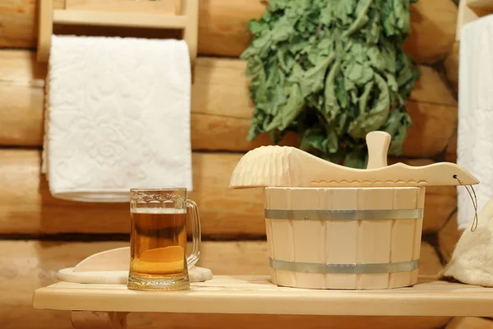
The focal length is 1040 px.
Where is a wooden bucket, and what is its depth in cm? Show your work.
Location: (343, 236)
Endpoints: (268, 236), (421, 236)
Size in pixels = 421 - 268 = 153 px
Actual size ~ 23.6 cm
Distance from the camera = focal length * actual size / size in pixels = 1040 * 23.6 / 153 = 160.4 cm
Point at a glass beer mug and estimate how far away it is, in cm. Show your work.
Location: (161, 239)
Endpoints: (159, 289), (163, 188)
Size in pixels = sqrt((163 - 159)**2 + (289 - 188)**2) = 101 px
Actual size ~ 15.4 cm
Distance from the camera = focal length * actual size / size in pixels = 1040 * 15.4 / 101 = 158.6 cm
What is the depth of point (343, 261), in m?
1.60
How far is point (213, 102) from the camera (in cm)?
205.9
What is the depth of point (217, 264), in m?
2.04
